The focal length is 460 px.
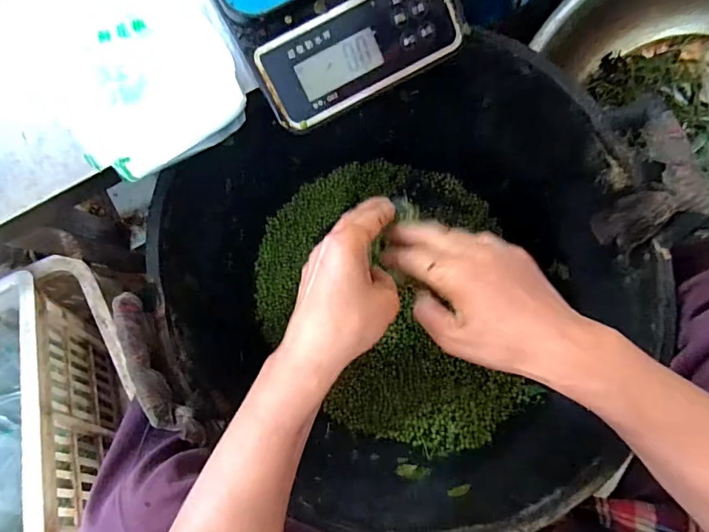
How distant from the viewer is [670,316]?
409mm

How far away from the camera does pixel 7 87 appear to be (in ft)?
1.108

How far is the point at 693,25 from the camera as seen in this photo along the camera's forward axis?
0.559m

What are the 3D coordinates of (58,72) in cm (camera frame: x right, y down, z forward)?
(-22.0, -14.3, 33.9)

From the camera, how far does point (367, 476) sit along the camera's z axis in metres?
0.468

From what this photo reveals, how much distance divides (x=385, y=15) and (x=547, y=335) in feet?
0.789

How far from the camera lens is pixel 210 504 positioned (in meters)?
0.245

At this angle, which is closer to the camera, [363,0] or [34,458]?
[363,0]

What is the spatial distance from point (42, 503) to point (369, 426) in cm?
32.3

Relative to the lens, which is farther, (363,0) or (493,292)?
(363,0)

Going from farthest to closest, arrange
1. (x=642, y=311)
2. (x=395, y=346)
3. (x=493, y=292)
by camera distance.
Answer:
(x=395, y=346) → (x=642, y=311) → (x=493, y=292)

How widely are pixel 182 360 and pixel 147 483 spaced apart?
116 millimetres

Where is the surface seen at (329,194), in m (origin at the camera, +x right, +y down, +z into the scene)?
(-0.034, -0.092, 0.605)

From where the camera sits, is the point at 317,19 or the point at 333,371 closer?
the point at 333,371

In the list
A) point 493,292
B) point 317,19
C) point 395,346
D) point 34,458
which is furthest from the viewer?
point 395,346

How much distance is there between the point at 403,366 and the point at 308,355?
11.87 inches

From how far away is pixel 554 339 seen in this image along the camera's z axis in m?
0.273

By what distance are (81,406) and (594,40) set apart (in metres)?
0.727

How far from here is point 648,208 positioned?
408mm

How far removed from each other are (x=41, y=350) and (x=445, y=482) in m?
0.430

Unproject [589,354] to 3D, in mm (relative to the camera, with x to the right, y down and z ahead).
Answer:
(134, 51, 265)

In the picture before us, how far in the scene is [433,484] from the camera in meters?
0.468

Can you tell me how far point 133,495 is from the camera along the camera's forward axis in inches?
11.92
